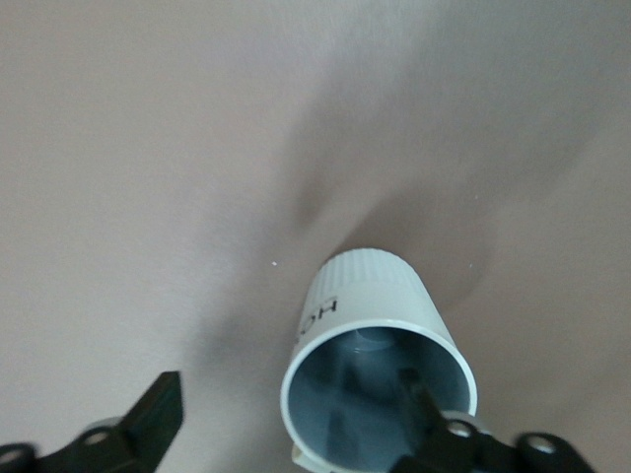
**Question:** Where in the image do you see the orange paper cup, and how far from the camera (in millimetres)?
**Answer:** No orange paper cup in view, so I can't say.

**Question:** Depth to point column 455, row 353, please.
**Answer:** About 143 millimetres.

